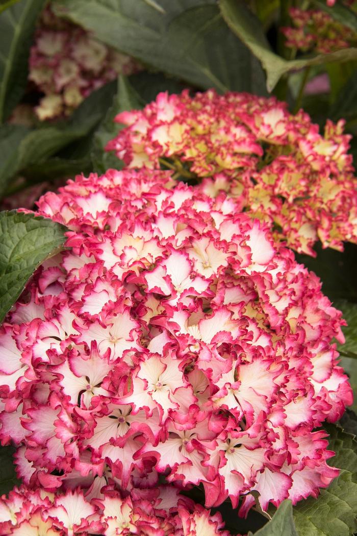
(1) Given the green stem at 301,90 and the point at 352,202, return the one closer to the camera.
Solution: point at 352,202
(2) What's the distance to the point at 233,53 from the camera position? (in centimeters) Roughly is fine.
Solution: 64
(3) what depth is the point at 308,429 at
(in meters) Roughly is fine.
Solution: 0.41
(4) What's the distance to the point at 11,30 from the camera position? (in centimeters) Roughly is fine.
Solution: 65
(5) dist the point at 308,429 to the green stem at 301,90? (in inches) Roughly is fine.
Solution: 10
